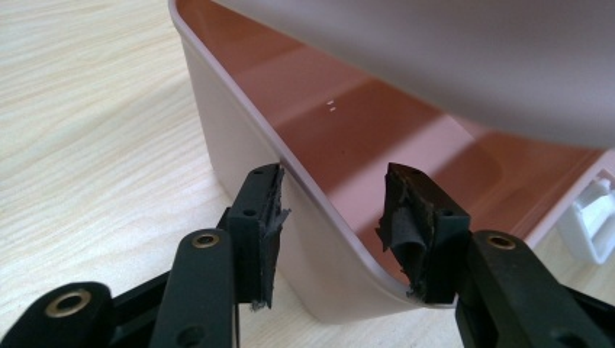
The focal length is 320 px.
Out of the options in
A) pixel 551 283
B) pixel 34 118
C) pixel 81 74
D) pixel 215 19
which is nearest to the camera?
pixel 551 283

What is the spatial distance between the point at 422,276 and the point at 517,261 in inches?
0.82

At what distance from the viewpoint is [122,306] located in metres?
0.062

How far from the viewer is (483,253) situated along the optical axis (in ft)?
0.209

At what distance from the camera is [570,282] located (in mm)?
228

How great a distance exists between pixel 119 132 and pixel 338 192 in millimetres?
169

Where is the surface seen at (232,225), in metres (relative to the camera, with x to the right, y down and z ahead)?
(-0.017, 0.012, 0.071)

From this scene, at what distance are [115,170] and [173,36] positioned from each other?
0.146m

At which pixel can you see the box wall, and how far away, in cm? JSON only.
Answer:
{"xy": [240, 123], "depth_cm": 10.3}

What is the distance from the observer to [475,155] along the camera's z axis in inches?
10.61

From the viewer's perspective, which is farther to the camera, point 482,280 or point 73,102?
point 73,102

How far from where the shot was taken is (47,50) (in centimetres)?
26.3

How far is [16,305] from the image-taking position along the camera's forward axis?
0.563 feet

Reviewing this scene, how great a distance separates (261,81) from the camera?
0.229 metres

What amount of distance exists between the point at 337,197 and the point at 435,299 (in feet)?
0.514

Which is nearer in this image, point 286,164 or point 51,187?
point 286,164

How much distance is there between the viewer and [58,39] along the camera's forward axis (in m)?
0.271

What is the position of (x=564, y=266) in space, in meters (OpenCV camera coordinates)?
(0.193, 0.069, 0.234)
